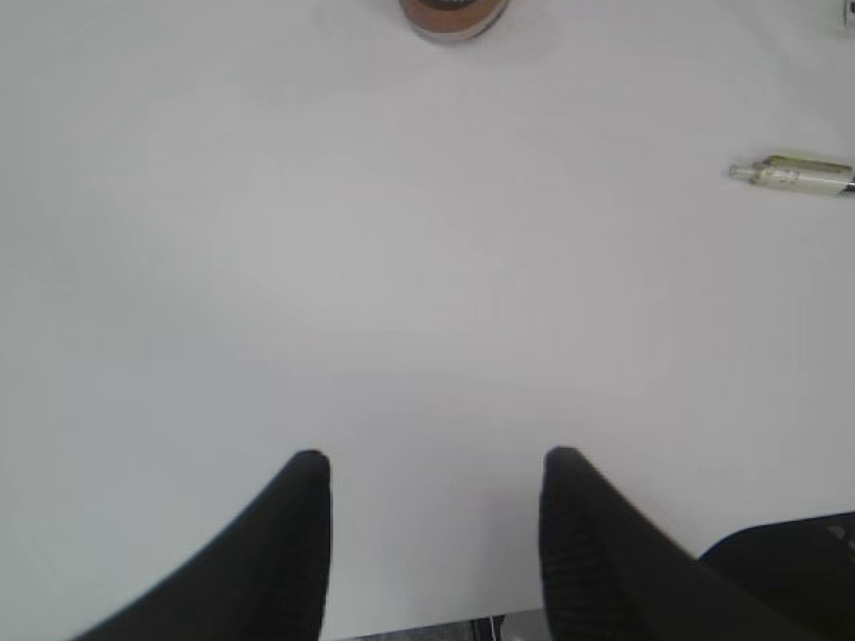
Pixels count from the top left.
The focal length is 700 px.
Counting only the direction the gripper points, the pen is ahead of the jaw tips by 0.245 meters.
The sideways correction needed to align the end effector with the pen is 0.173 meters right.
